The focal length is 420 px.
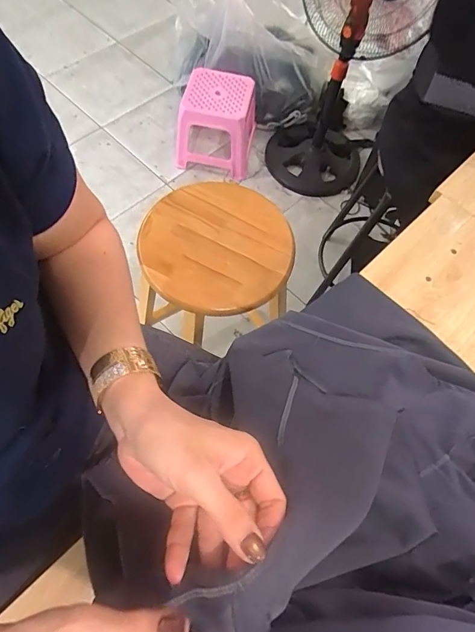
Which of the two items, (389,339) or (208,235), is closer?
(389,339)

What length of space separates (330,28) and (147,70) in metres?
0.905

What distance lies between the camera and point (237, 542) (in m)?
0.238

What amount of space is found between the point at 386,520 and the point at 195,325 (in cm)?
45.5

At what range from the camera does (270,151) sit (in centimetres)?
173.0

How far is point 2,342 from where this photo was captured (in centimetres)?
23.9

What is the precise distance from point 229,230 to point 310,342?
1.177ft

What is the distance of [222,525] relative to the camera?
239 millimetres

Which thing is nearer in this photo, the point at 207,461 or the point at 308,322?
the point at 207,461

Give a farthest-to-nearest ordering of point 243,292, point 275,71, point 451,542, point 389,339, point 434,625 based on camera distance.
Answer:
point 275,71 > point 243,292 > point 389,339 > point 451,542 > point 434,625

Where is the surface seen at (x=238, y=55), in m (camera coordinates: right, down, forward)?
(0.003, -0.924, 1.499)

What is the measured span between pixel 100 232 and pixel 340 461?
28.4 cm

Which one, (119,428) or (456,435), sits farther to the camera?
(456,435)

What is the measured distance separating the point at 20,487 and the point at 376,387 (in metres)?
0.360

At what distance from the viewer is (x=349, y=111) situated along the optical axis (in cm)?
176.2

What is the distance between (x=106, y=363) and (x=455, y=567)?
1.147 feet

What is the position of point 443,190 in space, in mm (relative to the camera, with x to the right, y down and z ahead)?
(319, -194, 655)

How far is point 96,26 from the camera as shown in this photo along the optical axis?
1.911 m

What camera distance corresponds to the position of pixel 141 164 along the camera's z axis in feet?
5.287

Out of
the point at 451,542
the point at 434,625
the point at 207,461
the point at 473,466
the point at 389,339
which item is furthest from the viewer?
the point at 389,339

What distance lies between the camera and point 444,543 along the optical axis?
387mm

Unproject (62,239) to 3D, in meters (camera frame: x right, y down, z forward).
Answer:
(-0.147, -0.064, 0.355)

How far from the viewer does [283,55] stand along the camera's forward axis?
151.6 centimetres
